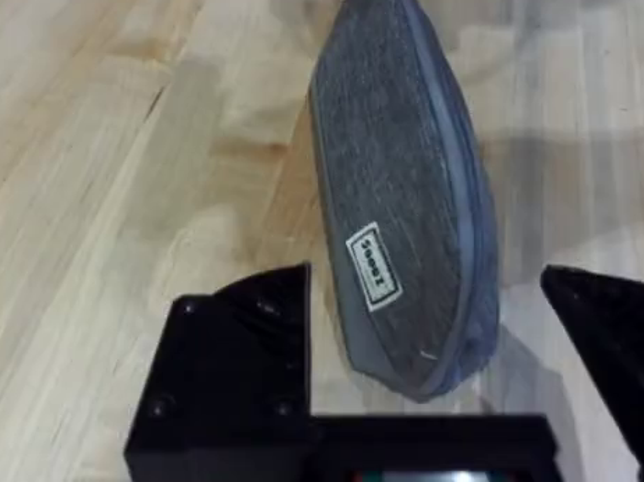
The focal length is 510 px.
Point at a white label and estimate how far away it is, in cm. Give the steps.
Position in the image: (381, 287)
Opposite edges: (359, 232), (387, 304)
Apparent size = sqrt((387 - 359)^2 + (304 - 232)^2) = 77 px
Actual size ≈ 3.5 cm
Distance = focal length * actual size / apparent size = 510 * 3.5 / 77 = 23.2 cm
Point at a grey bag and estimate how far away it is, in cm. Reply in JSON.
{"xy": [406, 195], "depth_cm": 21.9}
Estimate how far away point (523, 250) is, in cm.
29.3
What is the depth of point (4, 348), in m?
0.24
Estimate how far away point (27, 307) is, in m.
0.25
